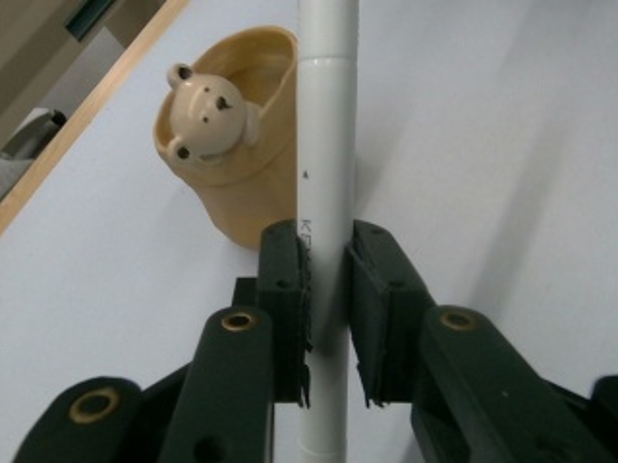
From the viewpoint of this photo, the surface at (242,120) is 5.9 in away.
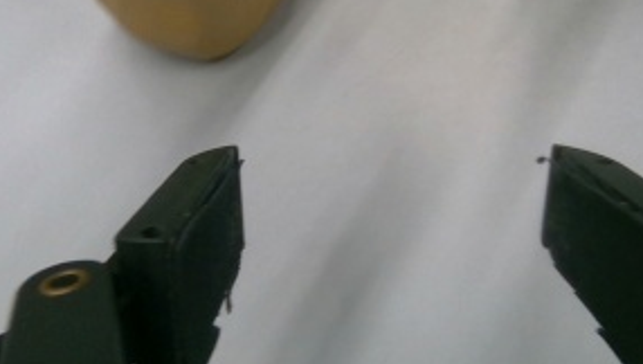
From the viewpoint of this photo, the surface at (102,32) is 7.9 in away.
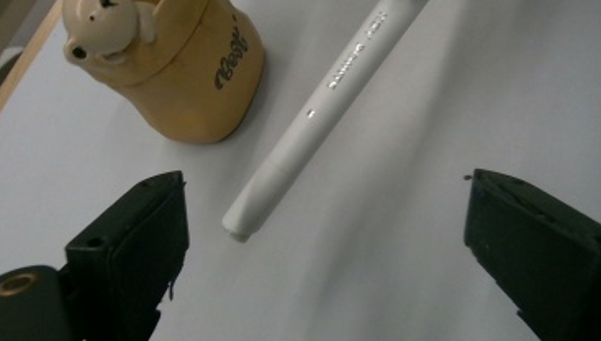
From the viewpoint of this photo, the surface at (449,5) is 7.2 in away.
